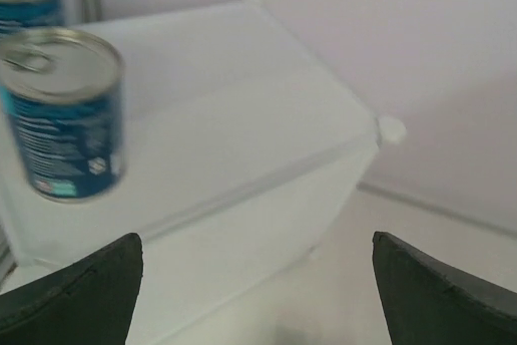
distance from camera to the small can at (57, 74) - 0.262 m
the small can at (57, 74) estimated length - 0.132 m
